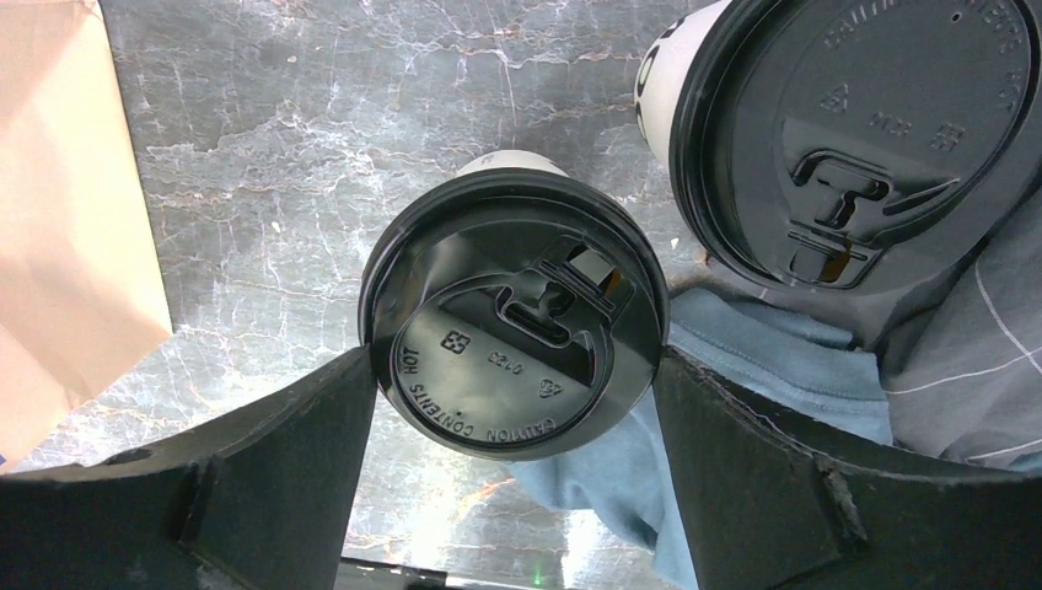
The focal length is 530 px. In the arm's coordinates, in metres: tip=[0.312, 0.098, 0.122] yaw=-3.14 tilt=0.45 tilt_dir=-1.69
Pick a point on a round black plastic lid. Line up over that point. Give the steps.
Round black plastic lid: pixel (515, 301)
Spot straight below the gripper: (512, 356)
Offset right in the picture: about 0.000 m
Offset up in the picture: about 0.020 m
Picture right, in the arm's axes = (cos(yaw), sin(yaw)) = (cos(-3.14), sin(-3.14)) = (-1.000, -0.002)
Picture up, in the arm's axes = (-sin(yaw), cos(yaw)) = (0.002, -1.000)
Move = offset right * picture right + offset up * picture up = 0.000 * (-1.000, -0.002) + 0.020 * (0.002, -1.000) = (0.000, -0.020) m
Goal = tip + move = (0.312, 0.098) + (0.000, -0.020) = (0.312, 0.078) m
Length of the move = sqrt(0.000^2 + (-0.020)^2) = 0.02000 m
Lined up before moving (within 0.02 m)? 0.02000 >= 0.02, so no
